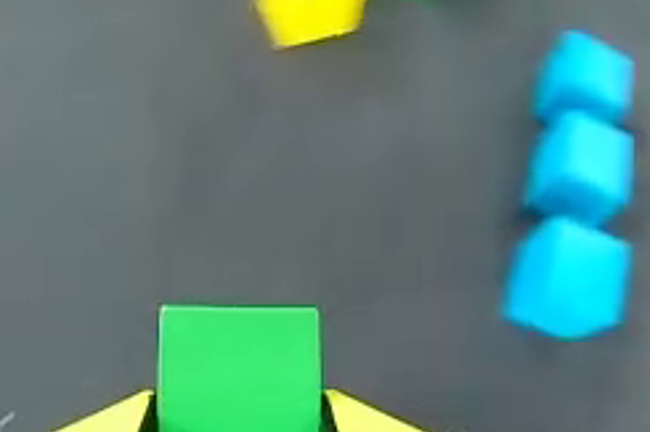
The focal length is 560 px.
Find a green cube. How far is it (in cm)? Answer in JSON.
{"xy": [237, 367], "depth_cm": 10.5}
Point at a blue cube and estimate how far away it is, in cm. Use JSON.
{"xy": [569, 282], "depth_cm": 15.7}
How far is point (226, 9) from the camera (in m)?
0.241
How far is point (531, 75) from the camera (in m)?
0.229
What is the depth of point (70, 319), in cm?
18.2
